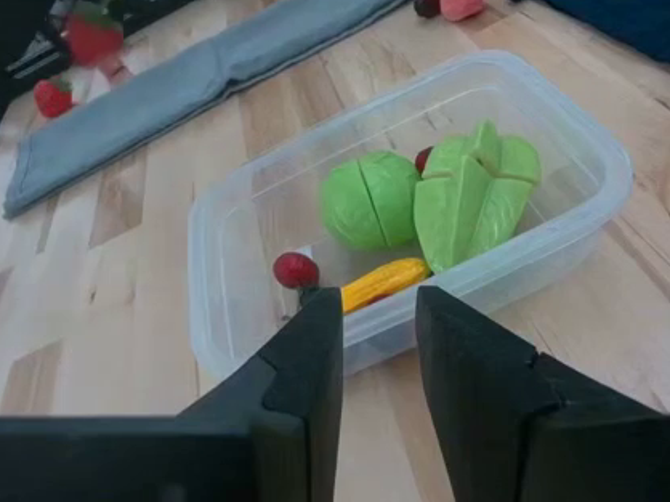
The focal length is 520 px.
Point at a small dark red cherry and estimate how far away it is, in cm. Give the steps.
Pixel: (294, 268)
Endpoints: (273, 271), (318, 271)
Apparent size = 318 - 273 = 45 px
True size ~ 2.2 cm
Distance = focal length * true size / apparent size = 520 * 2.2 / 45 = 25.4 cm
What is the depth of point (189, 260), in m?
0.23
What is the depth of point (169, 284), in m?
0.31
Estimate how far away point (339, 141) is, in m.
0.27
